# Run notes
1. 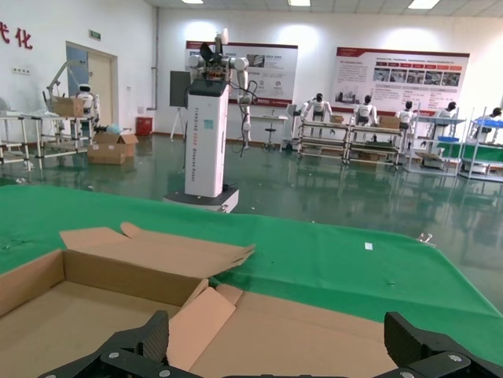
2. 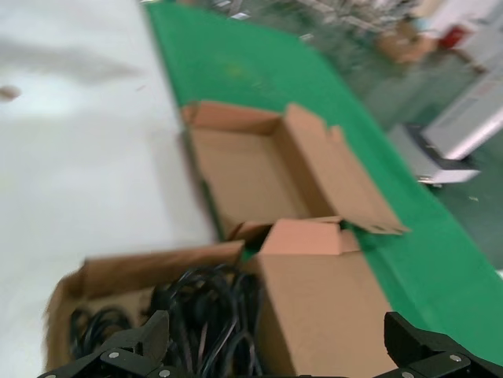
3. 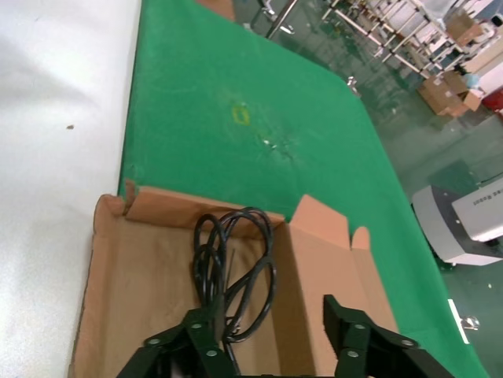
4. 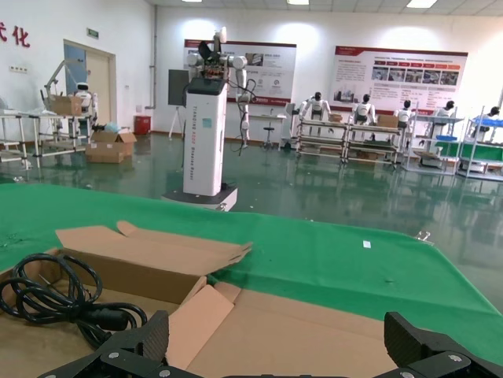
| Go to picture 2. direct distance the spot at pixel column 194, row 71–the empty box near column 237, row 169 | 0.28 m. |
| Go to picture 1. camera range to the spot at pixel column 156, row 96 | 7.20 m. |
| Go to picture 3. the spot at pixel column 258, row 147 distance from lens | 0.50 m. |
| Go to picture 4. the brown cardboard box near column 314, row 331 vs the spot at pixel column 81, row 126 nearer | The brown cardboard box near column 314, row 331. |
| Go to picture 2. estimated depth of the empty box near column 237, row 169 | 0.53 m. |
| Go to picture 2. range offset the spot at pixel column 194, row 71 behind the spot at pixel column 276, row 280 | 0.29 m. |
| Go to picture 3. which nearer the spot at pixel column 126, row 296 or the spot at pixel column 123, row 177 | The spot at pixel column 126, row 296. |
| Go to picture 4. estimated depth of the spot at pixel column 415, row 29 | 5.84 m. |
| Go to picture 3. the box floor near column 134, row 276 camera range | 0.29 m. |
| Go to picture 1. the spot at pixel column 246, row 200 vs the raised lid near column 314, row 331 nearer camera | The raised lid near column 314, row 331. |
